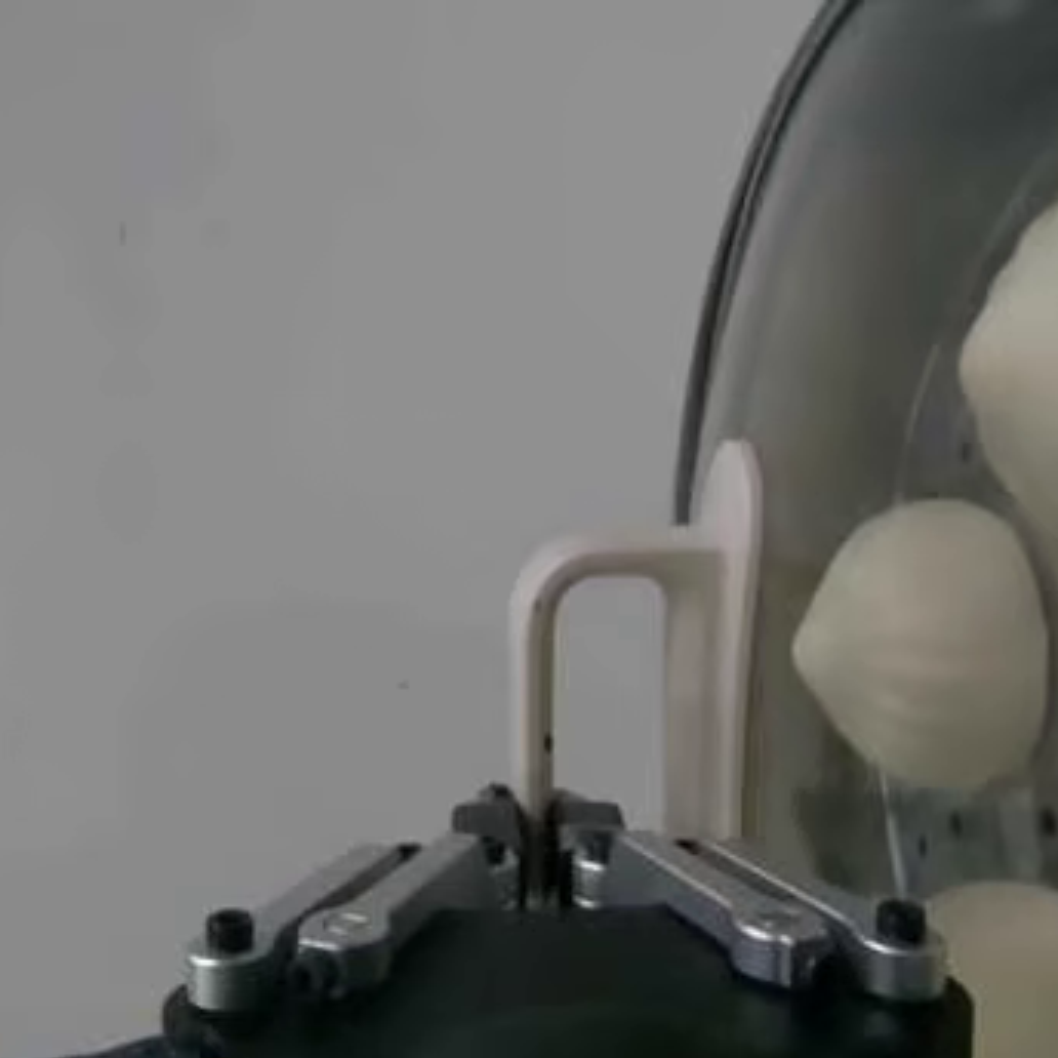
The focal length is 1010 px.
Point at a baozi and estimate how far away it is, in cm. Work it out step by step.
Pixel: (918, 647)
Endpoints: (921, 502), (921, 785)
Apparent size = 785 - 502 = 283 px
Physical size: about 7.4 cm
Distance from the camera = focal length * physical size / apparent size = 1010 * 7.4 / 283 = 26.4 cm
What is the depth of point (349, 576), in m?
0.520
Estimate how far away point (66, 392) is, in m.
0.504
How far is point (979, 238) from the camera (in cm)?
25.3
